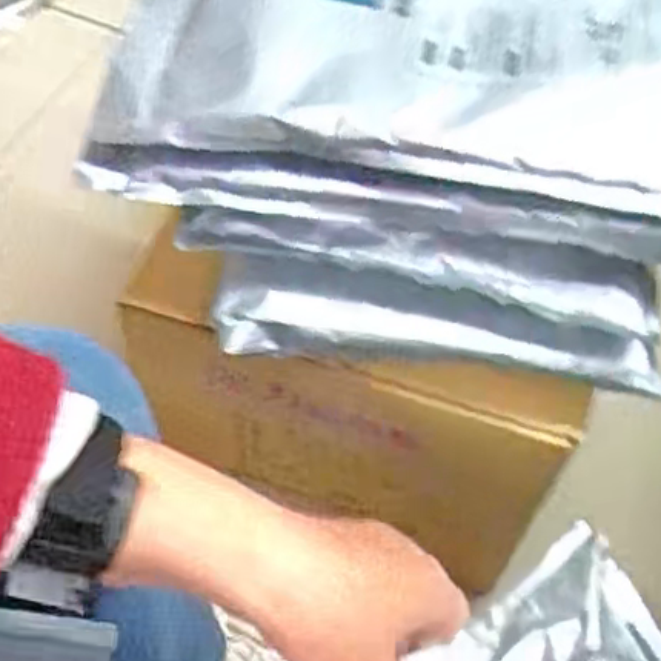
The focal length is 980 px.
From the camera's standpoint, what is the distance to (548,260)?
586mm

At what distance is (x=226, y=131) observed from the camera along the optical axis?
0.557 meters

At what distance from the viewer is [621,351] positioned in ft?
1.931

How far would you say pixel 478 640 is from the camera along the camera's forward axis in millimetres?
435

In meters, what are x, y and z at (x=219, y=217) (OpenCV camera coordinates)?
(-0.067, -0.068, 0.592)

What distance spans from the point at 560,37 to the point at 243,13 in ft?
0.645

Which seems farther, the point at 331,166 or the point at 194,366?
the point at 194,366

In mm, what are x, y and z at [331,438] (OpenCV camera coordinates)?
(0, 77, 692)

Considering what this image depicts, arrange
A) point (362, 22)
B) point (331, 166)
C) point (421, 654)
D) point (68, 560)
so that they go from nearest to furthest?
1. point (68, 560)
2. point (421, 654)
3. point (331, 166)
4. point (362, 22)

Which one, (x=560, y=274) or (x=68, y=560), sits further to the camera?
(x=560, y=274)

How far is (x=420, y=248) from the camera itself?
1.937 ft

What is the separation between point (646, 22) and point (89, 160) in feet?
1.098

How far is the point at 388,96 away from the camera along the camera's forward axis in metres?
0.563

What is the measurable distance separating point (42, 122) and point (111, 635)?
35.72 inches

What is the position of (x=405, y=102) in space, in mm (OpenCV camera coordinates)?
(42, -129, 563)

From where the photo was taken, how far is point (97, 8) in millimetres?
1242

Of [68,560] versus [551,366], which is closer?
[68,560]

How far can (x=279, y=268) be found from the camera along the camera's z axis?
600 mm

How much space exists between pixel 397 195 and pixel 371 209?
0.020 m

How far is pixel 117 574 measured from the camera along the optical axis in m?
0.332

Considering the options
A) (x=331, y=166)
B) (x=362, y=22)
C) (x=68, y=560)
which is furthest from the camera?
(x=362, y=22)

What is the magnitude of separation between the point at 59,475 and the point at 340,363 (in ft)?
1.077

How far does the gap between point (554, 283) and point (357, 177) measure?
0.443ft
